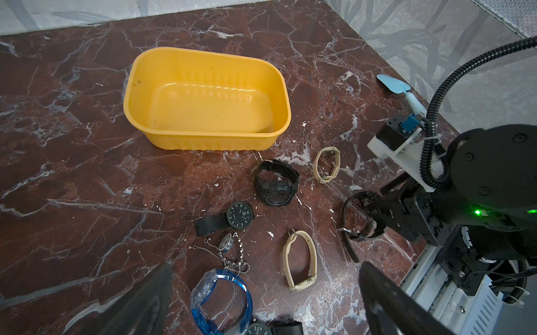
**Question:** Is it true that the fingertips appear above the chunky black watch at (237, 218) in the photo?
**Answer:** No.

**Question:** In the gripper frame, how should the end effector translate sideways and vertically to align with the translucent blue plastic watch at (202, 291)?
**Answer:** Move the gripper 7.4cm left and 12.8cm down.

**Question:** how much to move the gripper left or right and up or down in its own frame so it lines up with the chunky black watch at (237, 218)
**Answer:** Go 4.4cm left and 10.5cm down.

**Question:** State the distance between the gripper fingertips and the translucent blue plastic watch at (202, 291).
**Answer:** Something like 16.3cm.

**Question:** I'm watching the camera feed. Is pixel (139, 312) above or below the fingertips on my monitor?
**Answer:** Pixel (139, 312) appears below the fingertips in the picture.

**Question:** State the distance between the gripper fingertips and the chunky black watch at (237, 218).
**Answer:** Something like 19.4cm.

